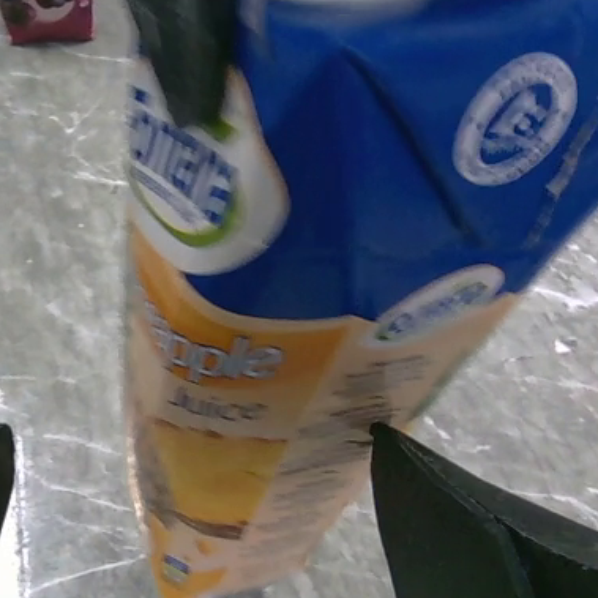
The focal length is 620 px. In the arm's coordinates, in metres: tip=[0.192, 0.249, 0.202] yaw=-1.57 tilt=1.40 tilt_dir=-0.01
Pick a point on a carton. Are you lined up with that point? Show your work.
Carton: pixel (336, 234)
Going straight down, the gripper lands at: (188, 441)
Offset right in the picture ~ 0.019 m
Offset up in the picture ~ 0.001 m
Picture right, in the arm's axes = (cos(yaw), sin(yaw)) = (cos(-1.57), sin(-1.57)) = (0.001, -1.000)
Picture up, in the arm's axes = (-sin(yaw), cos(yaw)) = (1.000, 0.001)
Move = offset right * picture right + offset up * picture up = 0.019 * (0.001, -1.000) + 0.001 * (1.000, 0.001) = (0.001, -0.019) m
New position = tip + move = (0.192, 0.249) + (0.001, -0.019) = (0.193, 0.230) m
Length of the move = sqrt(0.001**2 + (-0.019)**2) = 0.019 m
Lined up (within 0.02 m)? 0.019 < 0.02, so yes
